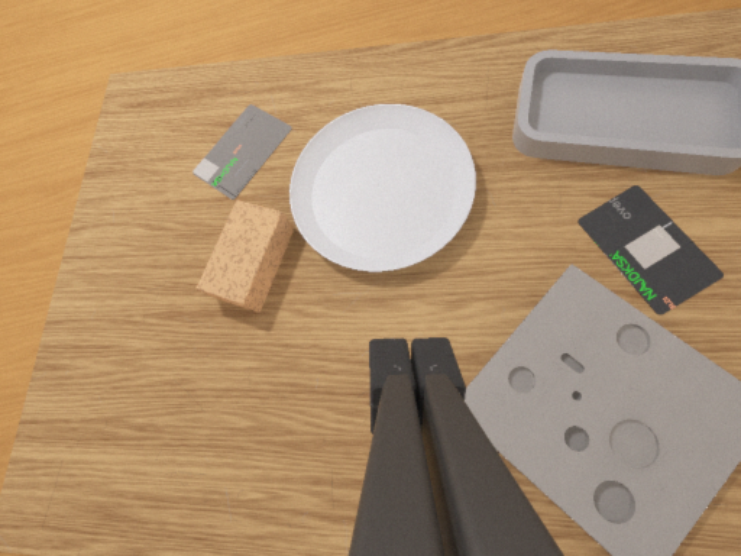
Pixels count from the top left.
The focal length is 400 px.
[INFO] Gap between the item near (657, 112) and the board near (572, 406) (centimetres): 9 centimeters
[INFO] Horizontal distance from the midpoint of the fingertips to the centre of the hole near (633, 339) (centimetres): 14 centimeters
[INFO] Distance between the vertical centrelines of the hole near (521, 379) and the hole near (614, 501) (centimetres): 8 centimeters
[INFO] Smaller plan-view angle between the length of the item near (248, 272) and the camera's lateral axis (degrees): 71 deg
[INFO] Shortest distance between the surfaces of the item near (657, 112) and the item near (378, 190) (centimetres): 4 centimeters
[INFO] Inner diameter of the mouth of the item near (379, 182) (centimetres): 14 centimeters
